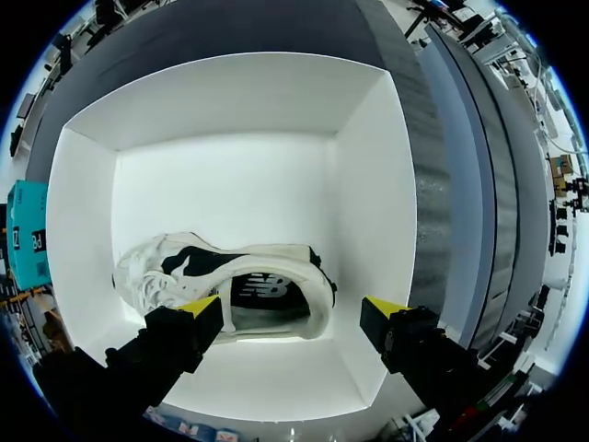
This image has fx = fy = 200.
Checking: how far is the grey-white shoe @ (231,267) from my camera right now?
6.3 inches
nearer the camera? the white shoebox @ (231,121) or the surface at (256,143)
the white shoebox @ (231,121)
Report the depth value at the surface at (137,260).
6.3 inches
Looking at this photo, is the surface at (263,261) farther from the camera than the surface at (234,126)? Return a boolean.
false
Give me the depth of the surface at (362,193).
7.3 inches
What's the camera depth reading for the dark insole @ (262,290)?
8.2 inches
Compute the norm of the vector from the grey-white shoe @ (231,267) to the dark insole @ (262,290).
2.5 inches
